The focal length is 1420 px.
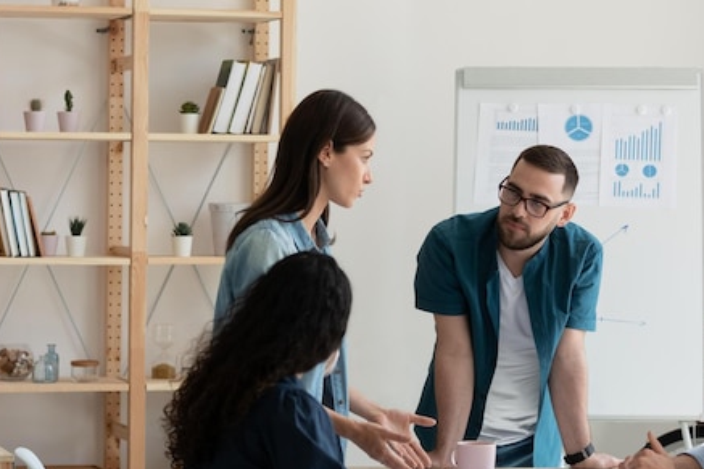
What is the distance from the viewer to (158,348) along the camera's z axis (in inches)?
183

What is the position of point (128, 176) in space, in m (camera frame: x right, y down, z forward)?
(-0.74, -0.19, 4.73)

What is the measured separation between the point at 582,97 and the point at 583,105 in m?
0.03

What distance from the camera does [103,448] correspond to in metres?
4.73

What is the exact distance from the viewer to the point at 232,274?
8.61ft

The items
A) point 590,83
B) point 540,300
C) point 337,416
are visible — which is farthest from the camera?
point 590,83

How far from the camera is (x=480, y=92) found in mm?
4399

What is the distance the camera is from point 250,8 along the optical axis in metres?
4.81

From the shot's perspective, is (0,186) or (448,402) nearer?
(448,402)

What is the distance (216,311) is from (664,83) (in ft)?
7.24

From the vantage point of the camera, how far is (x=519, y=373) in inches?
130

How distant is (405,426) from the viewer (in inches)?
109

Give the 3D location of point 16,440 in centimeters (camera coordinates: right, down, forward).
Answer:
(-110, 68, 470)

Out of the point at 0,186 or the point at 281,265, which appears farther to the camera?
the point at 0,186

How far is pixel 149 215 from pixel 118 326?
1.26 feet

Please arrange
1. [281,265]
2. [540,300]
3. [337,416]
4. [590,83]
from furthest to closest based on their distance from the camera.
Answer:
[590,83], [540,300], [337,416], [281,265]

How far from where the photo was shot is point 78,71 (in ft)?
15.5

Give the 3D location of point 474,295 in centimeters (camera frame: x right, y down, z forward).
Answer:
(28, 14, 327)

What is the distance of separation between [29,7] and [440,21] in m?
1.42

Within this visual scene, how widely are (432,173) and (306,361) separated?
2.78 m

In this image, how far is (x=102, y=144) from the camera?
4.74 metres

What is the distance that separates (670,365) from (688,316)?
160 millimetres

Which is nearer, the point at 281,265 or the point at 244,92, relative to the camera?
the point at 281,265
